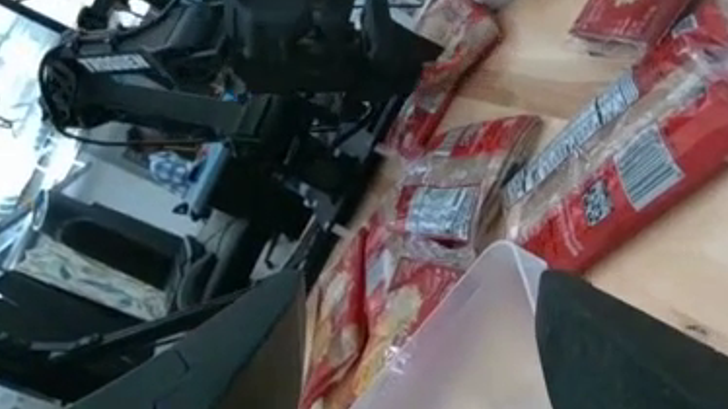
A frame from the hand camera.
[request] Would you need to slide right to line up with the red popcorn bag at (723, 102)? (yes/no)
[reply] Yes.
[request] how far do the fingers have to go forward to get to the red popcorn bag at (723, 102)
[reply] 6.9 in more.
